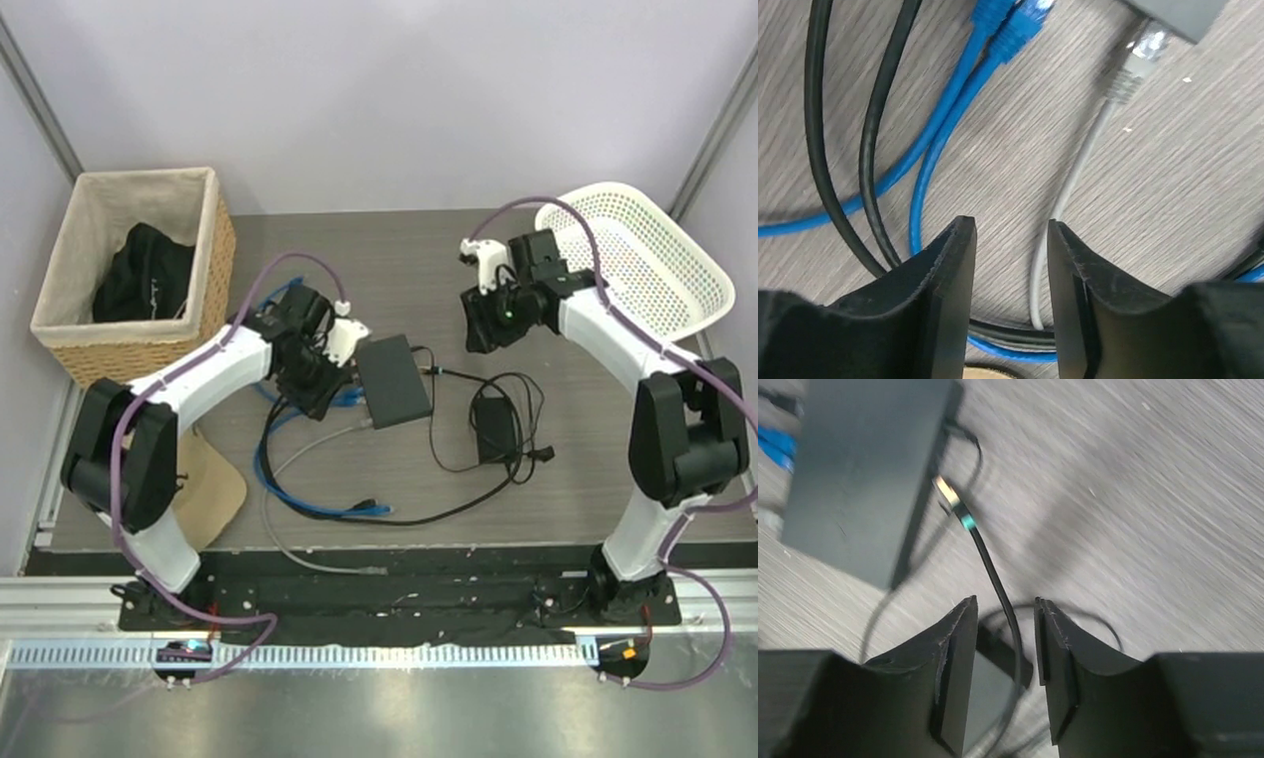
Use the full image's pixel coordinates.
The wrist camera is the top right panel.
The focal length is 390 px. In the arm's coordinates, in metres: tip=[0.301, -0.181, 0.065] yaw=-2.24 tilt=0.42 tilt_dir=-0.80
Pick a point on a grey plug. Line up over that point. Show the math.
Grey plug: at (1138, 56)
Where the gripper would land: (1005, 168)
Offset right in the picture ≈ 0.054 m
Offset up in the picture ≈ 0.057 m
Picture right, in the arm's axes = (cos(yaw), sin(yaw)) = (cos(-2.24), sin(-2.24)) = (-0.620, -0.784)
Picture up, in the arm's axes = (-sin(yaw), cos(yaw)) = (0.784, -0.620)
Move = offset right × picture right + offset up × picture up = 0.054 × (-0.620, -0.784) + 0.057 × (0.784, -0.620) = (0.011, -0.078) m
Goal = tip + move = (0.301, -0.181) + (0.011, -0.078) = (0.312, -0.259) m
Length of the move = √(0.011² + (-0.078)²) = 0.079 m
Lined up already (within 0.02 m)? 0.079 ≥ 0.02, so no
